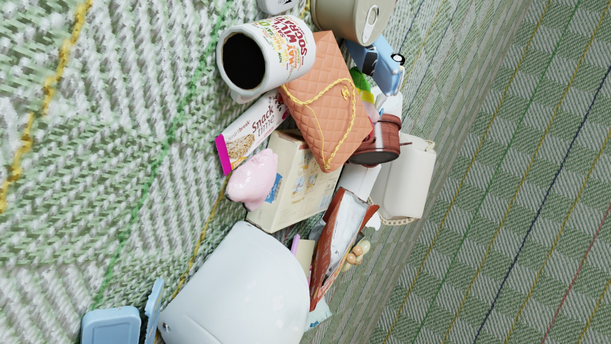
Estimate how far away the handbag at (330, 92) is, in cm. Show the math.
Opposite edges: (313, 34), (361, 144)
Physical size: about 17.1 cm
Size in pixels = sqrt((361 - 313)^2 + (144 - 34)^2) = 120 px
Focal length: about 440 px
Distance = focal length * physical size / size in pixels = 440 * 17.1 / 120 = 62.7 cm
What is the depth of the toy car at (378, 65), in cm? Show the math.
Opposite edges: (345, 40), (397, 92)
Physical size: about 11.6 cm
Size in pixels = sqrt((397 - 345)^2 + (92 - 40)^2) = 74 px
Distance = focal length * physical size / size in pixels = 440 * 11.6 / 74 = 69.0 cm
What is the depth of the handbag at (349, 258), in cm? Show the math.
Opposite edges: (318, 219), (362, 262)
Physical size: about 13.8 cm
Size in pixels = sqrt((362 - 318)^2 + (262 - 219)^2) = 62 px
Distance = focal length * physical size / size in pixels = 440 * 13.8 / 62 = 97.9 cm
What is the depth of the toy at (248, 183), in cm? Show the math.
Opposite edges: (268, 148), (238, 202)
Physical size: about 8.6 cm
Size in pixels = sqrt((268 - 238)^2 + (202 - 148)^2) = 62 px
Distance = focal length * physical size / size in pixels = 440 * 8.6 / 62 = 61.0 cm
